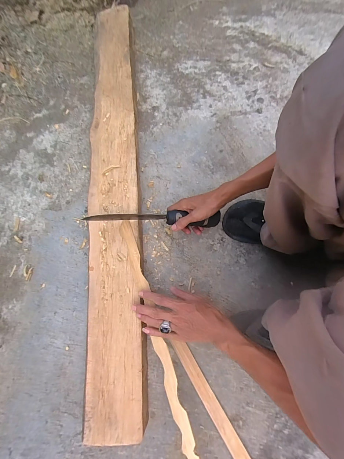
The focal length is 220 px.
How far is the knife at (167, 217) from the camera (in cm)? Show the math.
Edges: (82, 218), (219, 221)
True span across the line of sight ~ 31.6 cm
Apparent span = sqrt((219 - 82)**2 + (221 - 218)**2) = 137 px
Distance = focal length * true span / apparent span = 220 * 31.6 / 137 = 50.7 cm
